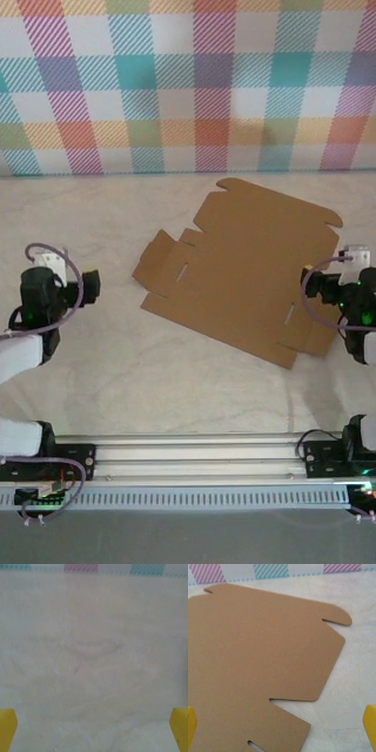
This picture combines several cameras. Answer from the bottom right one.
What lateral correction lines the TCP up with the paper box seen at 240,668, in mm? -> left: 54 mm
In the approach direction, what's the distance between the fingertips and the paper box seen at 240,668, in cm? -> 13.5 cm
